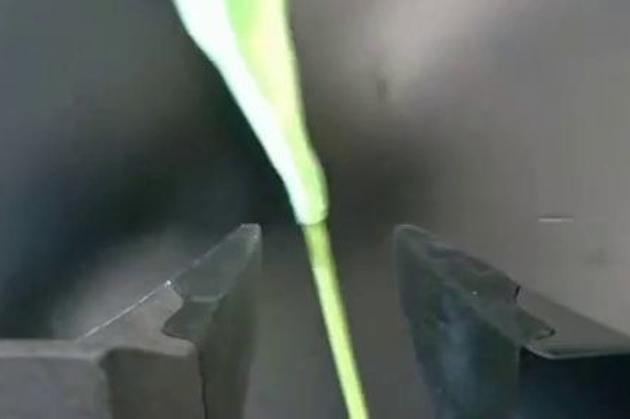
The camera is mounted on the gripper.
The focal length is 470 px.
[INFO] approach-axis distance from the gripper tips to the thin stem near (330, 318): 0.013 metres.
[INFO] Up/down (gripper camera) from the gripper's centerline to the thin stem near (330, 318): Down.
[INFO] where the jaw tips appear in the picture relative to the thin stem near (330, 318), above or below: Above.
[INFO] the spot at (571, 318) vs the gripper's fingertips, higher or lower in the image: Lower.
